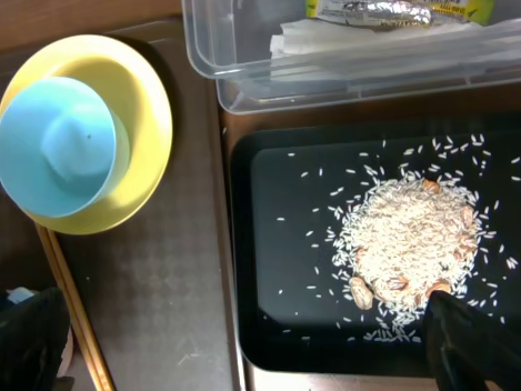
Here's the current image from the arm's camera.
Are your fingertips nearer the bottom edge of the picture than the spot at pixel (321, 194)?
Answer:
Yes
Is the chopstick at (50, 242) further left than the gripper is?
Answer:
Yes
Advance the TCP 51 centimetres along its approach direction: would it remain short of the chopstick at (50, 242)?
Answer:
No
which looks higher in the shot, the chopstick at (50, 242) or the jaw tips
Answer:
The chopstick at (50, 242)
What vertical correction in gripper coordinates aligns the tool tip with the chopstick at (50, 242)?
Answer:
12.5 centimetres down
